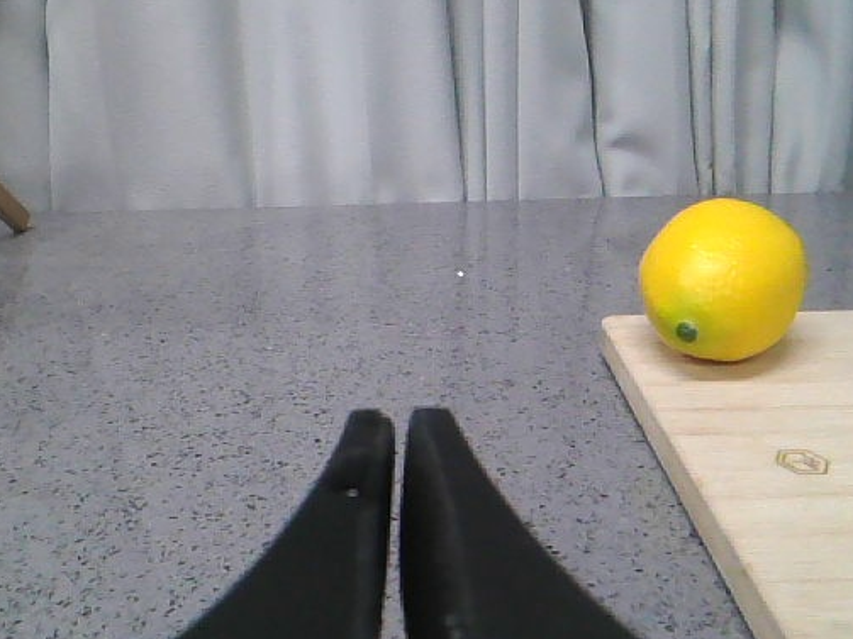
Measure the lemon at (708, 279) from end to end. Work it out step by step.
Actual size ≈ 6.8 cm
Edges: (640, 279), (806, 279)
Size in the image = 806 − 640 = 166 px
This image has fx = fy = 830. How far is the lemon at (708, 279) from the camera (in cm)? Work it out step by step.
Depth = focal length × actual size ÷ size in the image = 830 × 6.8 ÷ 166 = 34.0 cm
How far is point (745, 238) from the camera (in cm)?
35.5
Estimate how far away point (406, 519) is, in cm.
10.4
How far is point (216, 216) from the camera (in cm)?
74.0
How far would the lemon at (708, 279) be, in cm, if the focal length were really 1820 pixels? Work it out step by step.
Depth = focal length × actual size ÷ size in the image = 1820 × 6.8 ÷ 166 = 74.6 cm
